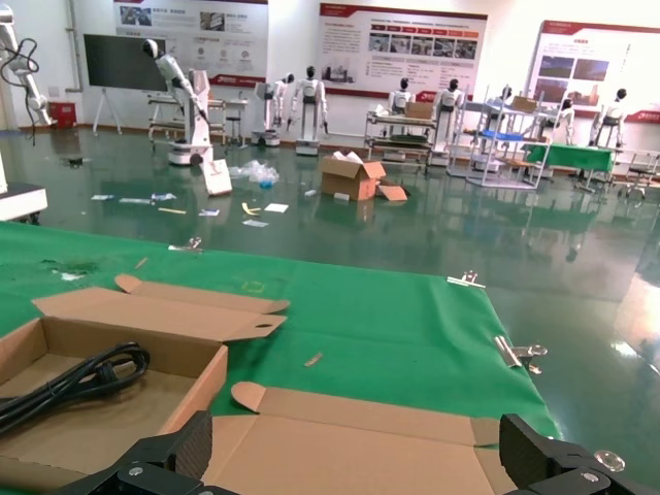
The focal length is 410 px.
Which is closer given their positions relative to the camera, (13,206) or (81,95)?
(13,206)

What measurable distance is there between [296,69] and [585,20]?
4451 mm

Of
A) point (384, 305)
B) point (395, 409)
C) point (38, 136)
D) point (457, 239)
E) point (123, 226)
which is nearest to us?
point (395, 409)

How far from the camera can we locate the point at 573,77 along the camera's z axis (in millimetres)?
6101

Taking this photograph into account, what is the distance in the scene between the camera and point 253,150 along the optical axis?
22.719 ft

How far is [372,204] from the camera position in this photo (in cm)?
447.7

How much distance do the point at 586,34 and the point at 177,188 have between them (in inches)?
243.64

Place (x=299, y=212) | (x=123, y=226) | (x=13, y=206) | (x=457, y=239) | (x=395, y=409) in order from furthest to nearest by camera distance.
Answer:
1. (x=299, y=212)
2. (x=457, y=239)
3. (x=123, y=226)
4. (x=13, y=206)
5. (x=395, y=409)

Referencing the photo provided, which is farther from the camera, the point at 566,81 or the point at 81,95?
the point at 81,95

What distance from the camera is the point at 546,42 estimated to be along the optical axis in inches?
237.41

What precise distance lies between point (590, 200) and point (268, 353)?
20.029 ft

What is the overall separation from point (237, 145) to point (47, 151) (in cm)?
280.8

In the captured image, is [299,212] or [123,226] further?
[299,212]

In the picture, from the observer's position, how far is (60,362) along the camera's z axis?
49.9cm

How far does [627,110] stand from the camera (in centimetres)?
611.8

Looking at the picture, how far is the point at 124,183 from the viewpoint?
4.490 metres

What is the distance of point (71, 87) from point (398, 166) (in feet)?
19.285

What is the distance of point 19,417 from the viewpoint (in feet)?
1.267

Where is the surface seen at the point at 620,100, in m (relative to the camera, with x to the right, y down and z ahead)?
(4.328, -2.250, 6.000)

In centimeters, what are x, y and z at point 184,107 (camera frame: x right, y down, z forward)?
(-203.9, -196.2, 553.4)

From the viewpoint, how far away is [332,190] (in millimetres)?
4539

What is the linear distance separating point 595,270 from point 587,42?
4.593 metres

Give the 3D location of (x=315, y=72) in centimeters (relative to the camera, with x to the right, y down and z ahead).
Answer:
(-28.7, -297.2, 673.9)
